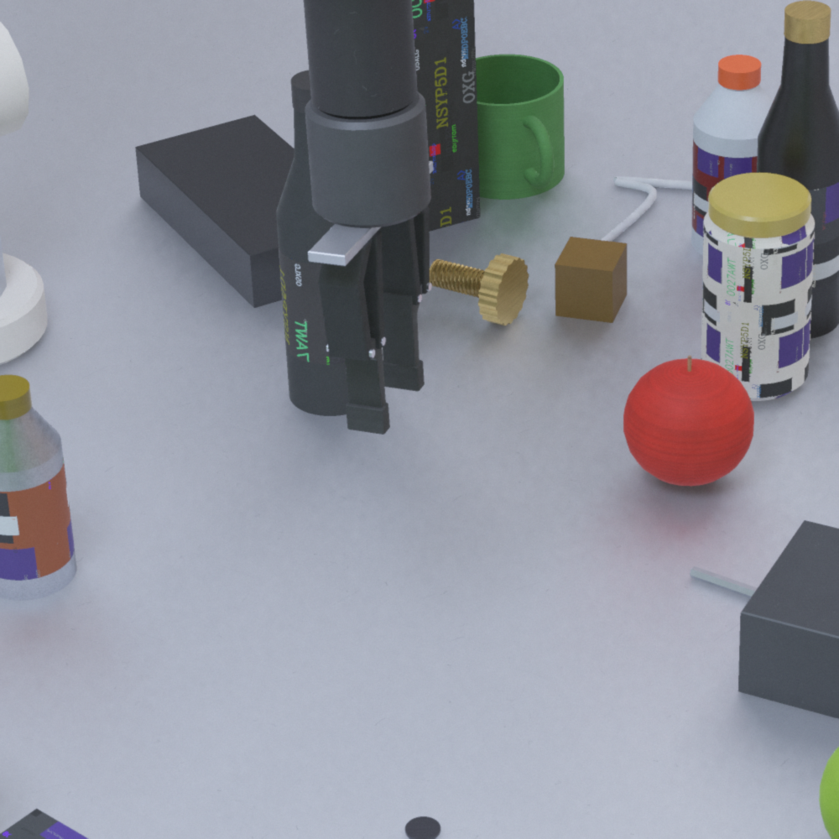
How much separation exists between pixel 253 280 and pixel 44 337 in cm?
15.1

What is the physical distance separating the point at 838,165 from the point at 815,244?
0.057 metres

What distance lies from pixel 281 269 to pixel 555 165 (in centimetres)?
36.0

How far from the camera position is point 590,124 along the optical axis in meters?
2.263

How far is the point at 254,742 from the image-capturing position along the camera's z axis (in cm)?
162.7

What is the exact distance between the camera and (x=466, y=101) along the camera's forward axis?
2085 mm

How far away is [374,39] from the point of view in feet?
4.925

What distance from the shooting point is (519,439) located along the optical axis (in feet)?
6.178

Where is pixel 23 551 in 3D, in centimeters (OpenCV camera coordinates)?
(-23.7, 7.9, 173.2)

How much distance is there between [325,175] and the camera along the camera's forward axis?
154.3cm

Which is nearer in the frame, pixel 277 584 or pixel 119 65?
pixel 277 584

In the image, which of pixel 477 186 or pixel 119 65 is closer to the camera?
pixel 477 186

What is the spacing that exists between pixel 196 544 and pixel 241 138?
0.472 m

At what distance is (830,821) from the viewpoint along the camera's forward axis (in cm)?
149.5

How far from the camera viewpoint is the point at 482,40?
2.401 metres

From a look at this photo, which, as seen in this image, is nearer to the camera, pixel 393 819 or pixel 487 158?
pixel 393 819

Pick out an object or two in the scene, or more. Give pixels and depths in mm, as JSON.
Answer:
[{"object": "box", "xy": [223, 198], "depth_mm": 2088}, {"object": "block", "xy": [591, 279], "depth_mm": 1991}]

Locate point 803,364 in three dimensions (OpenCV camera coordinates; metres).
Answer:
(0.253, -0.036, 1.909)
